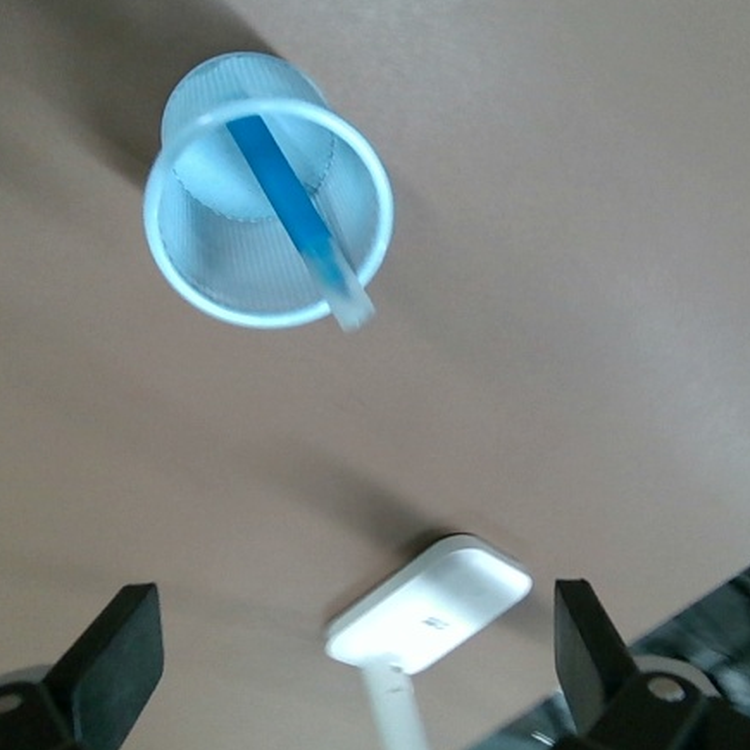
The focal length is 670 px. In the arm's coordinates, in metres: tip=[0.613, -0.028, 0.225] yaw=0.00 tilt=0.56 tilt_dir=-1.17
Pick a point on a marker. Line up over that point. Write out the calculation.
Marker: at (288, 190)
Going straight down, the gripper lands at: (288, 295)
Gap right in the picture ≈ 0.006 m
Gap up in the picture ≈ 0.039 m
Picture right, in the arm's axes = (cos(yaw), sin(yaw)) = (cos(0.00), sin(0.00)) = (1.000, 0.000)
Picture up, in the arm's axes = (-sin(yaw), cos(yaw)) = (0.000, 1.000)
Move = gap right × picture right + gap up × picture up = 0.006 × (1.000, 0.000) + 0.039 × (0.000, 1.000) = (0.006, 0.039) m
Target = tip + move = (0.613, -0.028) + (0.006, 0.039) = (0.619, 0.011) m
Length of the move = √(0.006² + 0.039²) = 0.039 m
Lined up before moving (within 0.02 m)? 0.039 ≥ 0.02, so no
